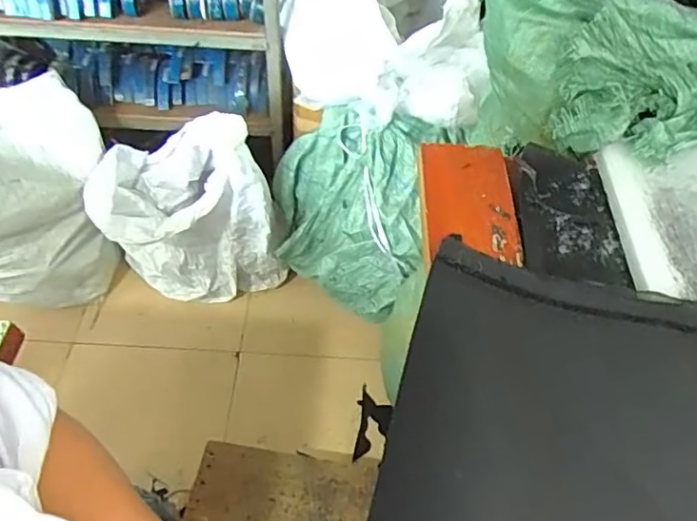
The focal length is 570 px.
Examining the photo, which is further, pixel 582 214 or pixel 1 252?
pixel 1 252

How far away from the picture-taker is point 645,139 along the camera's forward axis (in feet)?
2.456

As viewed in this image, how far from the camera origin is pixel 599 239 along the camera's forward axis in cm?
71.6

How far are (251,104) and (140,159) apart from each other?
0.346 metres

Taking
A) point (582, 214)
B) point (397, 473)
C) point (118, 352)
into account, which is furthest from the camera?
point (118, 352)

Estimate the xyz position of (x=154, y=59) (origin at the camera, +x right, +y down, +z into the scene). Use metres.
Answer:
(-0.508, -0.528, 1.506)

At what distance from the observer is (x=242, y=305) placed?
174.2 centimetres

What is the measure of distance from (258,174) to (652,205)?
951mm

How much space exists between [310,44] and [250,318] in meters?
0.804

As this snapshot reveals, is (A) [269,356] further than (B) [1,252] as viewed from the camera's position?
Yes

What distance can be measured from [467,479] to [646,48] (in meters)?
0.597

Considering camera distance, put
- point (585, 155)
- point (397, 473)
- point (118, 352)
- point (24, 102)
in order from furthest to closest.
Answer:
1. point (118, 352)
2. point (24, 102)
3. point (585, 155)
4. point (397, 473)

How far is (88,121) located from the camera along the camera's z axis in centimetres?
142.8

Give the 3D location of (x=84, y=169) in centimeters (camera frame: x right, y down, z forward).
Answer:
(-66.9, -23.0, 145.4)

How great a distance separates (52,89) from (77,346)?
2.241 ft

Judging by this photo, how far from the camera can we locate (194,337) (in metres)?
1.681

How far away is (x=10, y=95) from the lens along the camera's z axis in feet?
4.458

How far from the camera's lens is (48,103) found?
138.4cm

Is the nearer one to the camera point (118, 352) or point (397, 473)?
point (397, 473)

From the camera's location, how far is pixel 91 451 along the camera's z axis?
16.35 inches

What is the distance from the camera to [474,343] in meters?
0.561

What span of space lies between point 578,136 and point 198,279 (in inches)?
46.22

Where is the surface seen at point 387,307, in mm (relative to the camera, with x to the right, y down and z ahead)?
(107, 131, 1590)
